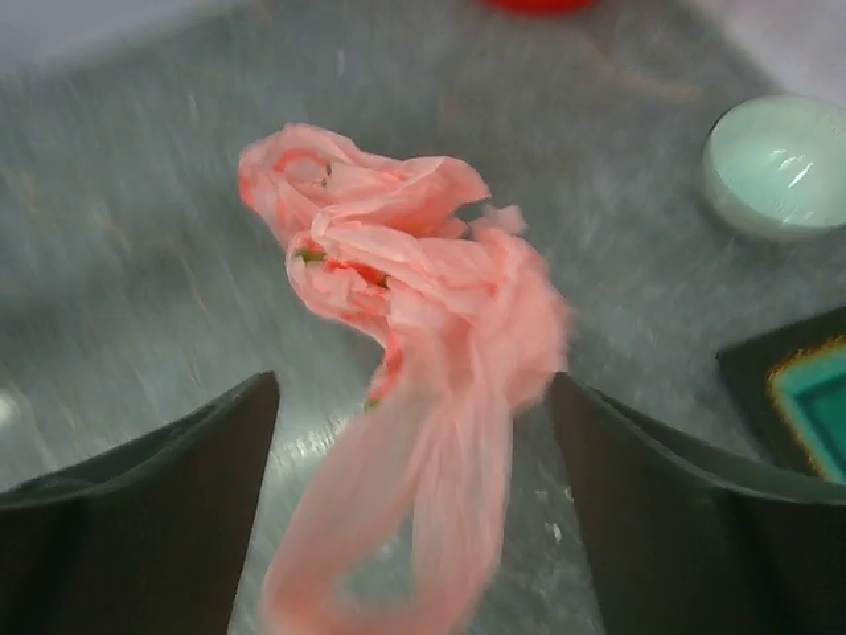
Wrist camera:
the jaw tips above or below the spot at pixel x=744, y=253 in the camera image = below
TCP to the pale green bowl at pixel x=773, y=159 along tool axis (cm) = 25.0
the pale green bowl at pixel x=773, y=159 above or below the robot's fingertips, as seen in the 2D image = above
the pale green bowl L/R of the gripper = right
